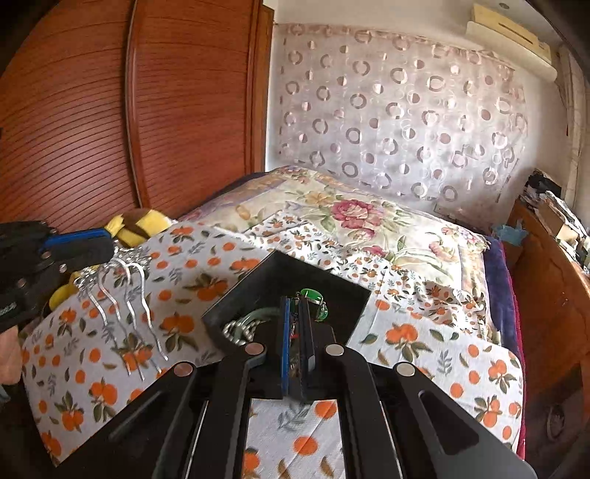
The camera is separated from the surface at 305,235 by 867 mm.
Measured from the camera, the stiff silver hair comb located at 118,287 is 273 mm away.
As the crow flies, the black box located at 236,299 to the stiff silver hair comb located at 118,287 is 216 mm.
